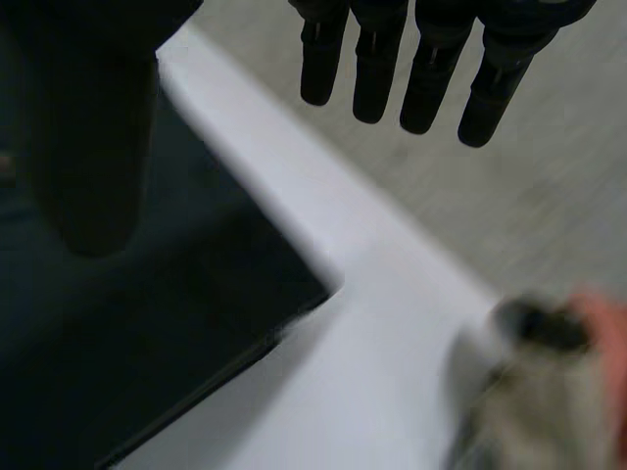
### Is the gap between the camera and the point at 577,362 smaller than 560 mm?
yep

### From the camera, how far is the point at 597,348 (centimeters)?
Around 24.6 cm.

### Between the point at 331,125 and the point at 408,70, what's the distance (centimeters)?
About 14.7 cm apart.

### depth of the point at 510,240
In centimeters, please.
Estimated at 58.0 cm.

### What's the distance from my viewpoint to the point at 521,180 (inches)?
Depth: 21.7 in.

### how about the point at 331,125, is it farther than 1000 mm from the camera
nope

